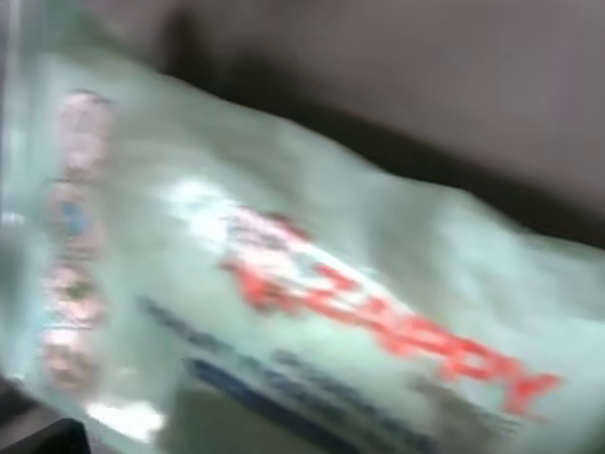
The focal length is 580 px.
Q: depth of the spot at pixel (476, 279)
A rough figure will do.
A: approx. 7 cm
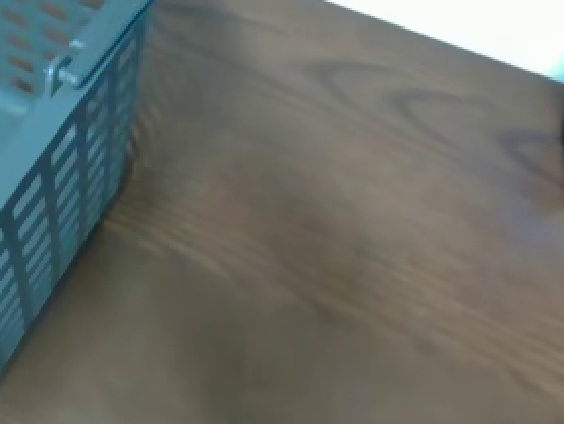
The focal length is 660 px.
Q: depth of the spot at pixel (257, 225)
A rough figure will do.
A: approx. 59 cm
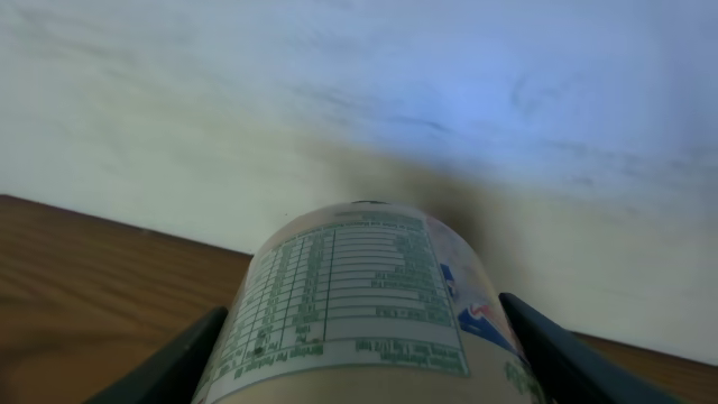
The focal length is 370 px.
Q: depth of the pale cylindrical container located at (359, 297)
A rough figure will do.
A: approx. 6 cm
